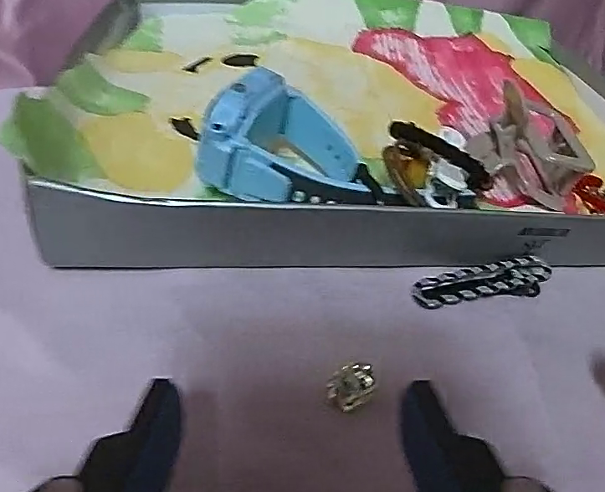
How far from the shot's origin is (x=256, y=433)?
135 mm

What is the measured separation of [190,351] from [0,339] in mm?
63

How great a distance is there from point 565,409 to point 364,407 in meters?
0.072

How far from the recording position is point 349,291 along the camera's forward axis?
179mm

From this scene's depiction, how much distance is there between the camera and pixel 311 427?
0.457ft

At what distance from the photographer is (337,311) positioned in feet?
0.563

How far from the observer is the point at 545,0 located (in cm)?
95.0

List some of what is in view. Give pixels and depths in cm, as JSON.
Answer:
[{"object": "grey tray", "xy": [299, 243], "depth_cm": 17.0}, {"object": "pink cloth", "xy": [215, 331], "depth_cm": 15.9}]

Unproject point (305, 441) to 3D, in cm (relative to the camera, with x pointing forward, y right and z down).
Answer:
(13.6, 0.1, 5.4)

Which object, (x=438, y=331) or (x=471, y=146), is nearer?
(x=438, y=331)

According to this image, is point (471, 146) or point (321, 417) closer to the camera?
point (321, 417)

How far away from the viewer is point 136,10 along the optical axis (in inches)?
12.71

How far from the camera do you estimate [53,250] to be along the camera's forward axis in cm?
16.0

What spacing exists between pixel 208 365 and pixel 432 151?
0.382 ft

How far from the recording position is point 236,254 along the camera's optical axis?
0.562ft

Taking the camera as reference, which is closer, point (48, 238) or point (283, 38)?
point (48, 238)

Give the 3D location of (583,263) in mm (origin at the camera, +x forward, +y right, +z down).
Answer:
(203, 124, 7)

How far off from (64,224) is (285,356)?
0.269 ft
